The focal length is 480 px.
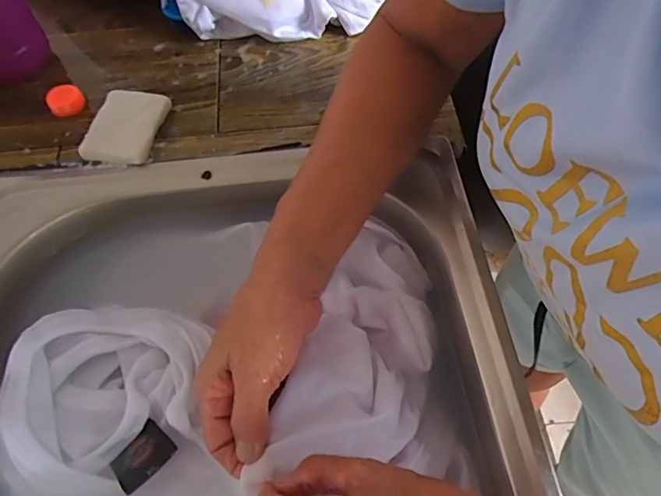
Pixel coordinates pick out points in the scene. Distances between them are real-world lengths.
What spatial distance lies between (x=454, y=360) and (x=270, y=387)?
0.169 metres

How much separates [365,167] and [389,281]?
104mm

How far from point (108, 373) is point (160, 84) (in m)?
0.276

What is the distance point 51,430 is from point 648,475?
469 mm

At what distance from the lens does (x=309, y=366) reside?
0.308m

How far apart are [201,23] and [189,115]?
4.22 inches

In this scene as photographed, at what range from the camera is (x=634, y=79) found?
0.511 feet

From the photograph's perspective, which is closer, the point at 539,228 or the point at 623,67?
the point at 623,67

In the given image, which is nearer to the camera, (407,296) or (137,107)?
(407,296)

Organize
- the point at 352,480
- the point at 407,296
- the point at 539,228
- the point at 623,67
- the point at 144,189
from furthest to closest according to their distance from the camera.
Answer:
the point at 144,189 → the point at 407,296 → the point at 352,480 → the point at 539,228 → the point at 623,67

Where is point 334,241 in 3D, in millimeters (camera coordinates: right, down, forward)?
(2, -4, 313)

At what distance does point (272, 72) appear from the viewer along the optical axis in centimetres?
48.0

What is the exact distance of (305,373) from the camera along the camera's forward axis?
0.305 metres

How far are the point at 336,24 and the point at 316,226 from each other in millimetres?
310

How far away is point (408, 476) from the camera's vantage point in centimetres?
25.3

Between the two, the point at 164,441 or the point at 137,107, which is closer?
the point at 164,441

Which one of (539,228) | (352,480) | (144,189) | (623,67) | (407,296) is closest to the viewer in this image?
(623,67)

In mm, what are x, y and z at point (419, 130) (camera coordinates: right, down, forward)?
(65, -86, 352)

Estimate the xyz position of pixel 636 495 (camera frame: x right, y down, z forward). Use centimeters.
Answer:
(26.4, 21.4, 41.7)

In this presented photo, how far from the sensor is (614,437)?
0.440m

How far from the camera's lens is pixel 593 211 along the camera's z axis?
0.658 ft

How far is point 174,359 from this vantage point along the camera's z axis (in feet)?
1.125

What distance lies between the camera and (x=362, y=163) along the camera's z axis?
315 mm
